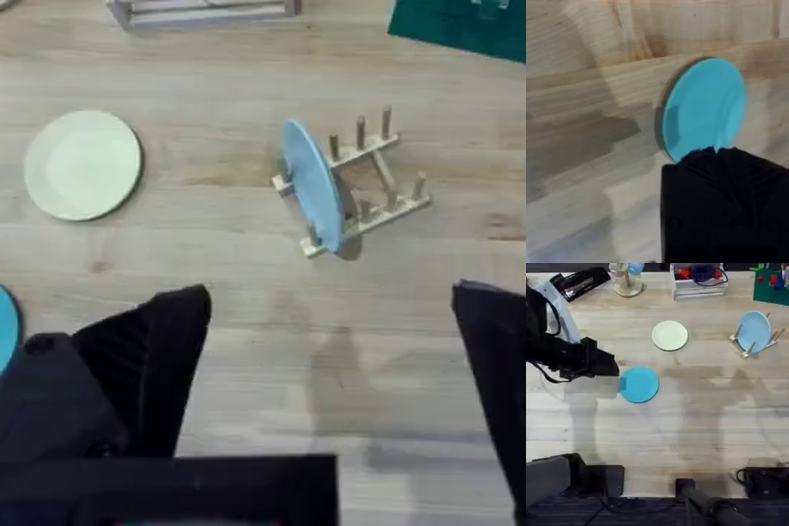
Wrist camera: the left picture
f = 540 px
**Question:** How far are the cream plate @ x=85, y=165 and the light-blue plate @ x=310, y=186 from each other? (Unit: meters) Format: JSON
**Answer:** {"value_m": 0.235}

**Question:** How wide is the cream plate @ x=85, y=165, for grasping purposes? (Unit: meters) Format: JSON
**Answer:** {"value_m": 0.120}

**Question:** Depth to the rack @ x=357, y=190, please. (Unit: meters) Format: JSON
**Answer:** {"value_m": 0.511}

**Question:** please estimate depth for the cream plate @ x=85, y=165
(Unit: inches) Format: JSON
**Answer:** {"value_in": 20.7}

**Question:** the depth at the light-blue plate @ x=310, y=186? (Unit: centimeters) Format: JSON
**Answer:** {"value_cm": 45.8}

